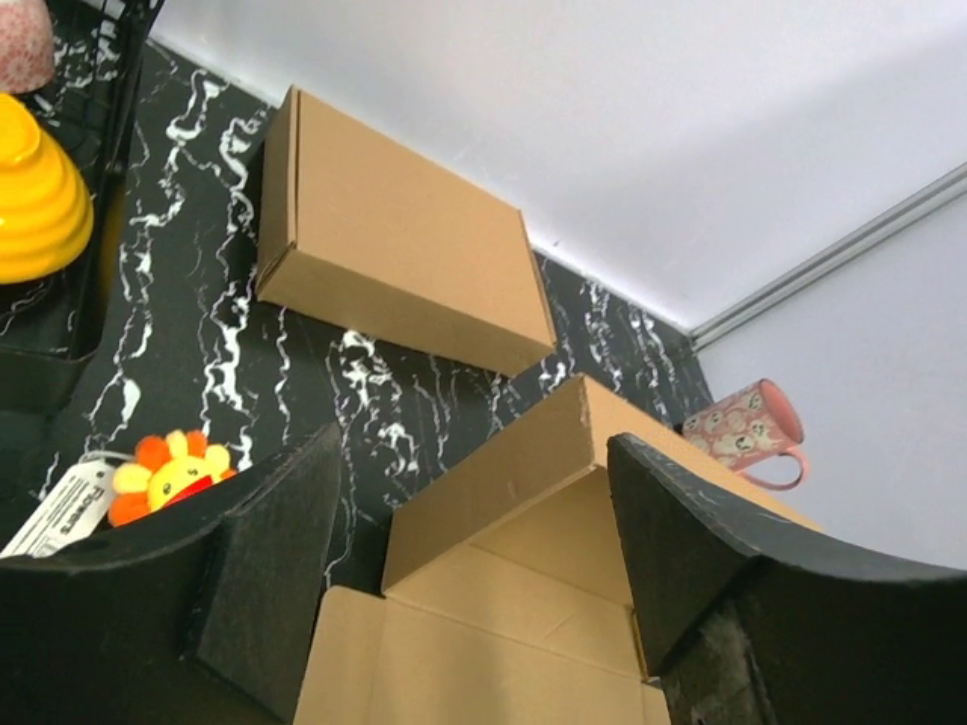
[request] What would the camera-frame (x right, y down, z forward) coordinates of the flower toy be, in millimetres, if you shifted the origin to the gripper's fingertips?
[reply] (-161, 33, 158)
